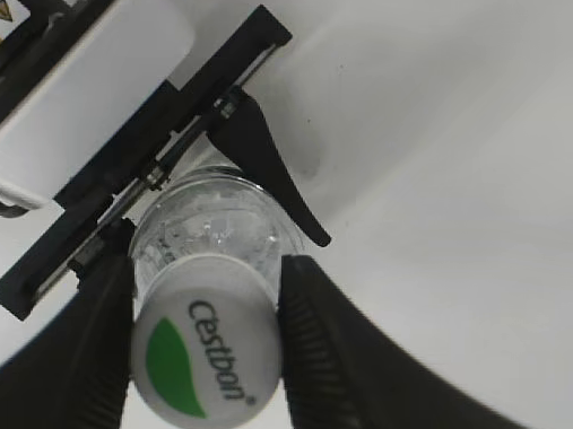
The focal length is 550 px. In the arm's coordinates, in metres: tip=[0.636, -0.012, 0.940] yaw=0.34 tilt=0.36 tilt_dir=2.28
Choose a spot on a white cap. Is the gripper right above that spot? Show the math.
White cap: pixel (205, 357)
Going straight down, the gripper lands at: (209, 297)
Gap right in the image ≈ 0.002 m
Gap up in the image ≈ -0.007 m
Image right, in the arm's axes = (cos(yaw), sin(yaw)) = (cos(0.34), sin(0.34)) = (0.943, 0.333)
Image up, in the arm's axes = (-sin(yaw), cos(yaw)) = (-0.333, 0.943)
Move = gap right * image right + gap up * image up = 0.002 * (0.943, 0.333) + (-0.007) * (-0.333, 0.943) = (0.004, -0.006) m
Target = tip + move = (0.636, -0.012) + (0.004, -0.006) = (0.640, -0.018) m
Distance to move = sqrt(0.004^2 + (-0.006)^2) = 0.007 m
Lined up (within 0.02 m)? 0.007 < 0.02, so yes
